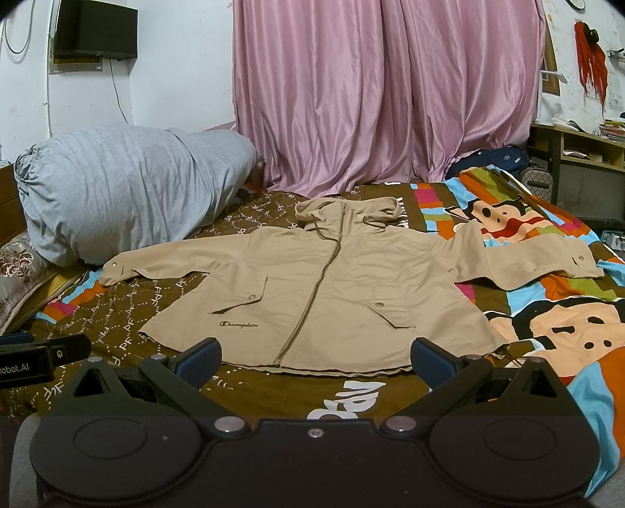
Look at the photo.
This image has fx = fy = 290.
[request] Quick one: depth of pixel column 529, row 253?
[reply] 532 mm.
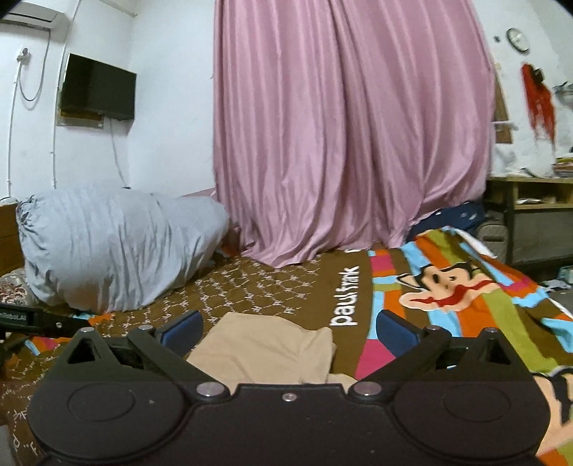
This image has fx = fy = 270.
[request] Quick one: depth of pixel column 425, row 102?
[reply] 1189 mm.
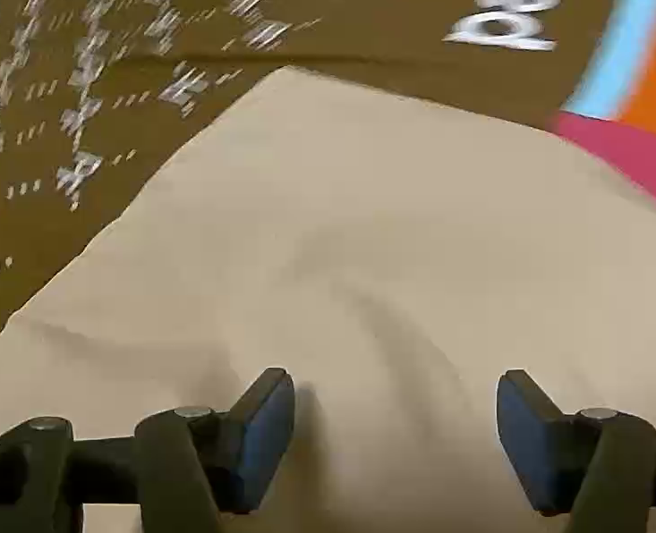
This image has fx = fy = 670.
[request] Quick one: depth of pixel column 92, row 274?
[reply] 222 mm.
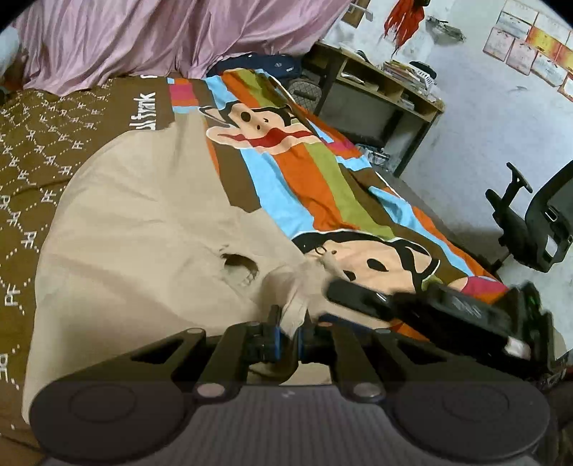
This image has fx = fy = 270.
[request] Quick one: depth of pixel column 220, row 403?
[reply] 54 mm.
